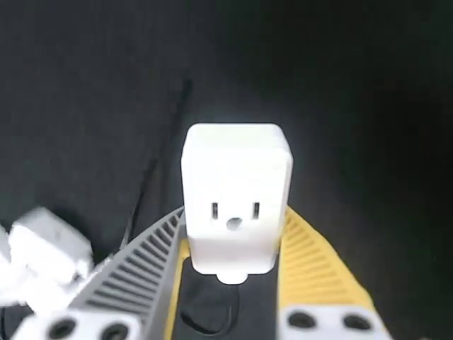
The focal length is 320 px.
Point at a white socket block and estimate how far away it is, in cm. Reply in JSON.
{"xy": [236, 166], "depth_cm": 9.5}
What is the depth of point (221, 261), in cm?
11.8
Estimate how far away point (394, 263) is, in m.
0.196
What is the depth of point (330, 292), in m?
0.085
